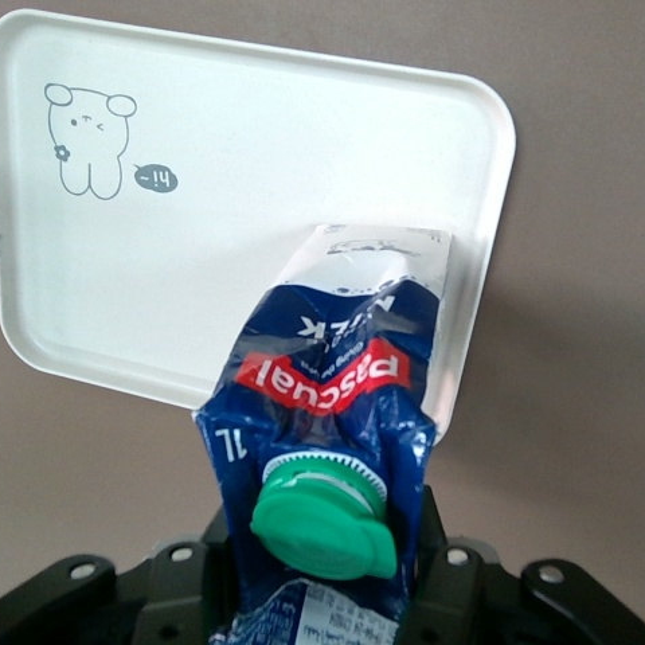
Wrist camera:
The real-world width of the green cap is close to 2.9 cm.
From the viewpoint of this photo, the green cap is 11.1 cm away.
